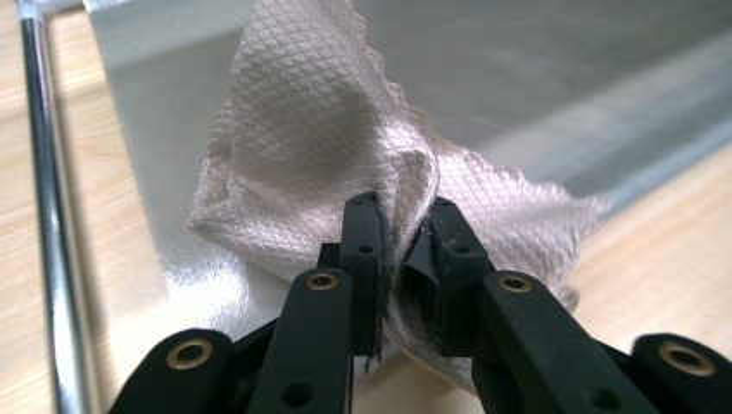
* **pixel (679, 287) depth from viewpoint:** 15.5 centimeters
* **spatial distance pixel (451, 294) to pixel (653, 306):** 12.7 centimeters
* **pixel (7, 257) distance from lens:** 16.7 centimeters
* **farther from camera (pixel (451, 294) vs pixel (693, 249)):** pixel (693, 249)
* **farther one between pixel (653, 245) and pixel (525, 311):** pixel (653, 245)
